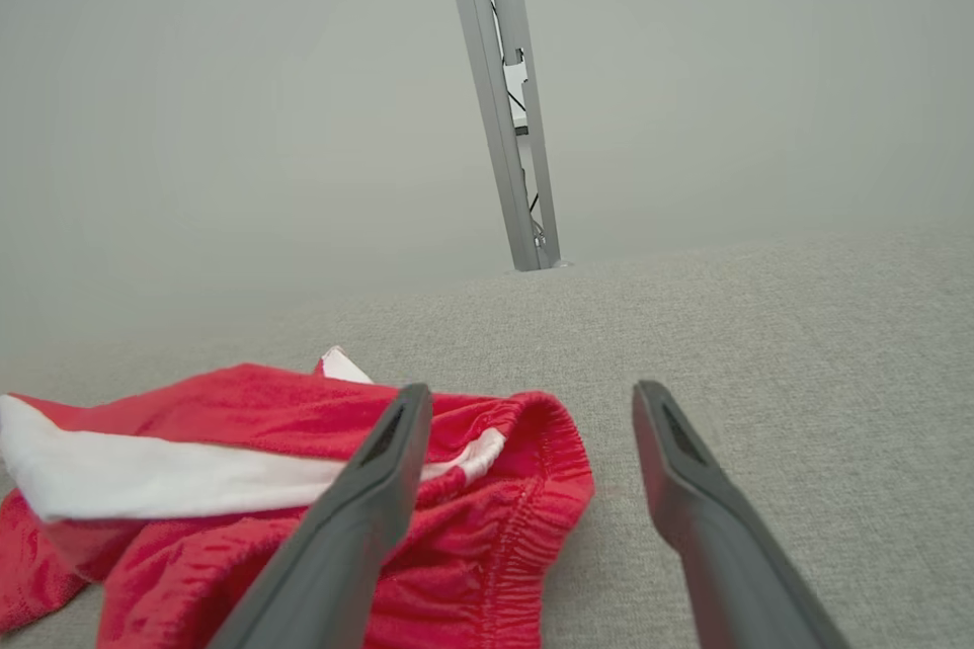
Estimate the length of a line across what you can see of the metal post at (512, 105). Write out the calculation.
True size ≈ 7.1 cm
Edge pixels: (480, 111), (539, 102)
Size in pixels = sqrt((539 - 480)^2 + (111 - 102)^2) = 60 px
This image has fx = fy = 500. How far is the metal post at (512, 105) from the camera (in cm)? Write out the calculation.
Depth = focal length * true size / size in pixels = 500 * 7.1 / 60 = 59.2 cm
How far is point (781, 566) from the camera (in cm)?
6.6
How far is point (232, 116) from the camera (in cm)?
61.7
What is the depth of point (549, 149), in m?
0.624
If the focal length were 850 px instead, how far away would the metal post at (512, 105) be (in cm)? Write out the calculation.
Depth = focal length * true size / size in pixels = 850 * 7.1 / 60 = 100.6 cm
